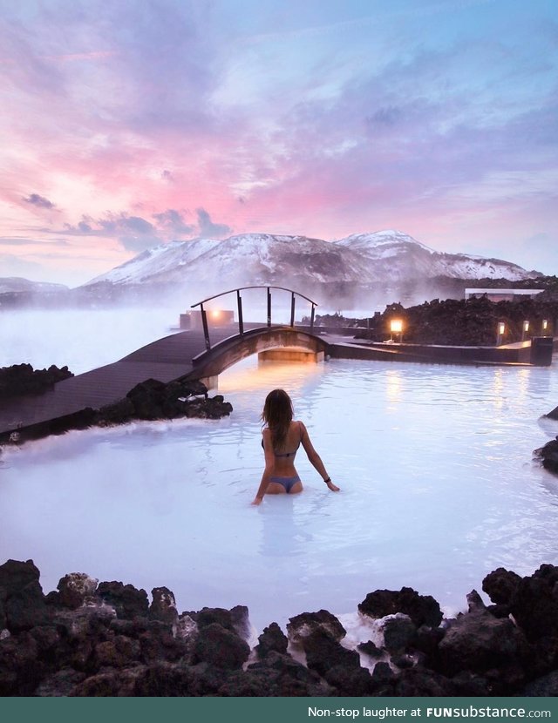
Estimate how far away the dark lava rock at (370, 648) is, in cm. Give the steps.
Edges: (359, 643), (382, 656)
Real span ~ 10.7 cm
Apparent span = sqrt((382 - 359)**2 + (656 - 643)**2) = 26 px
Focal length ~ 620 px
Depth = focal length * real span / apparent span = 620 * 10.7 / 26 = 255.2 cm
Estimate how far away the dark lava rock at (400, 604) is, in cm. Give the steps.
Edges: (358, 604), (442, 619)
Real span ~ 38.8 cm
Apparent span = sqrt((442 - 358)**2 + (619 - 604)**2) = 85 px
Depth = focal length * real span / apparent span = 620 * 38.8 / 85 = 283.0 cm
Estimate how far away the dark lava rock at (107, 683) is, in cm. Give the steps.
Edges: (70, 692), (134, 690)
Real span ~ 21.0 cm
Apparent span = sqrt((134 - 70)**2 + (692 - 690)**2) = 64 px
Depth = focal length * real span / apparent span = 620 * 21.0 / 64 = 203.4 cm
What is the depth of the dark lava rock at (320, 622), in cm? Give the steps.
Edges: (286, 629), (343, 627)
Real span ~ 24.2 cm
Apparent span = sqrt((343 - 286)**2 + (629 - 627)**2) = 57 px
Depth = focal length * real span / apparent span = 620 * 24.2 / 57 = 263.2 cm
